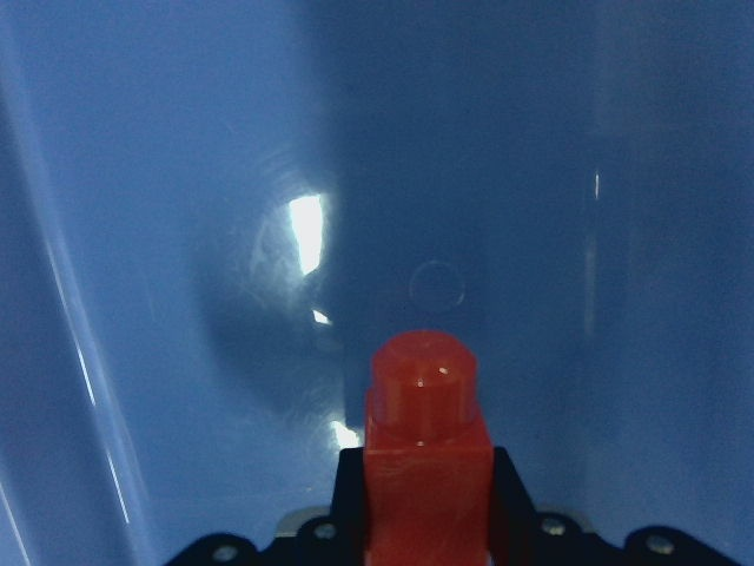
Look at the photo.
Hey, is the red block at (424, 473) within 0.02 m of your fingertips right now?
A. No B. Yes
A.
